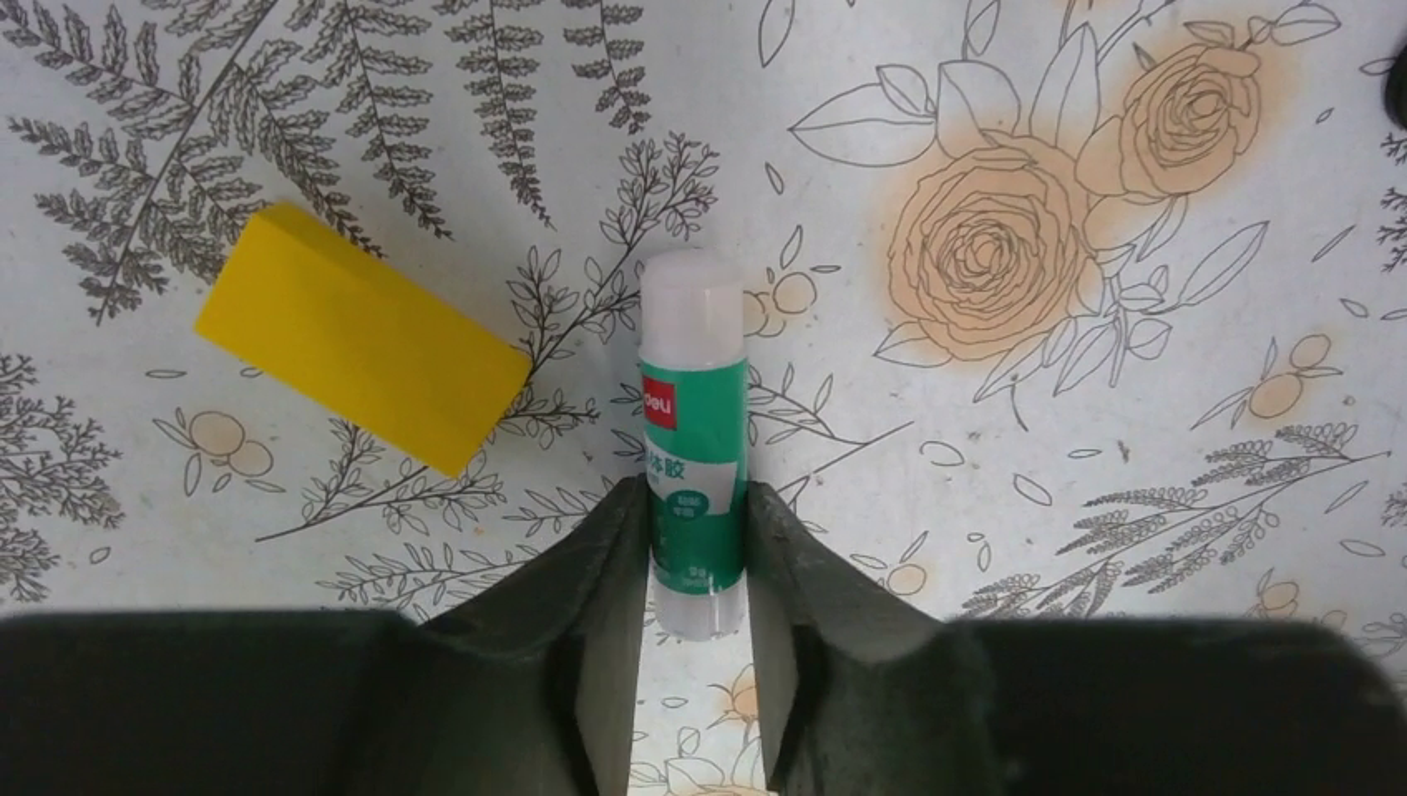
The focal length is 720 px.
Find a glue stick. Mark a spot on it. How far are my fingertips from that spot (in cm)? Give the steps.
Where the fingertips would meet: pixel (696, 495), depth ~ 14.9 cm
Glue stick: pixel (691, 282), depth ~ 11.6 cm
Forward = object depth - fingertip depth = 11.6 - 14.9 = -3.3 cm
Right of the fingertips ~ 0.0 cm
Down from the fingertips ~ -3.9 cm
Distance = sqrt(forward**2 + right**2 + down**2) = sqrt((-3.3)**2 + 0.0**2 + (-3.9)**2) = 5.1 cm
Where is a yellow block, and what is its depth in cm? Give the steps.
Pixel: (314, 310)
Edge pixels: (323, 406), (402, 276)
Size in the image = sqrt((402 - 323)**2 + (406 - 276)**2) = 152 px
Actual size ~ 2.7 cm
Depth = focal length * actual size / size in the image = 720 * 2.7 / 152 = 12.8 cm
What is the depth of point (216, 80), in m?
0.113
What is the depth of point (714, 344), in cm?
11.9
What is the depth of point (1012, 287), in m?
0.139
